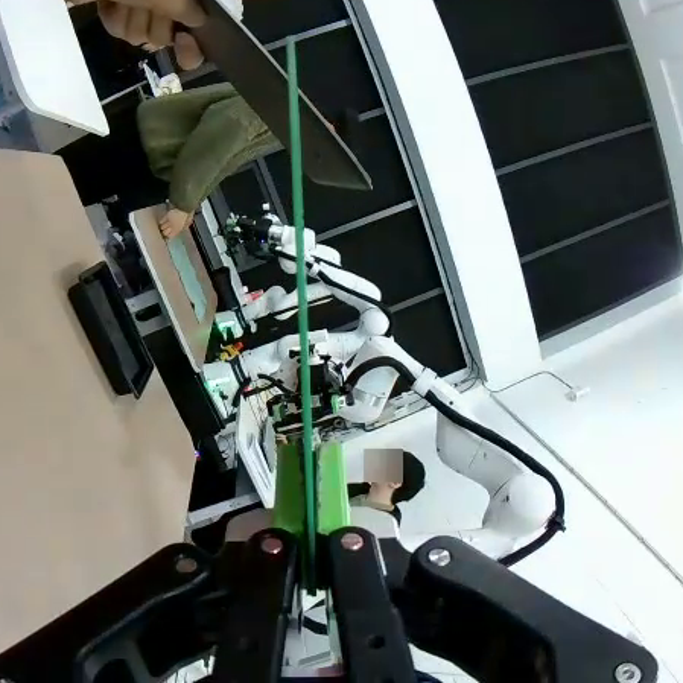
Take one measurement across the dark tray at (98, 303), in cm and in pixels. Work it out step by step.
True span ≈ 18.8 cm
Edge pixels: (83, 272), (141, 394)
Span in the image = sqrt((141 - 83)^2 + (394 - 272)^2) = 135 px
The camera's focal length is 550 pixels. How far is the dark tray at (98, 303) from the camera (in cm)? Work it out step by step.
Distance from the camera = focal length * true span / span in the image = 550 * 18.8 / 135 = 76.6 cm
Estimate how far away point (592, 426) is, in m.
3.976
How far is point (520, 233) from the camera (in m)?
4.944
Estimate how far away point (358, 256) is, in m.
4.847
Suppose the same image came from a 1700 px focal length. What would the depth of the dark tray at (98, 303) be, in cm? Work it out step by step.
Distance from the camera = focal length * true span / span in the image = 1700 * 18.8 / 135 = 236.7 cm
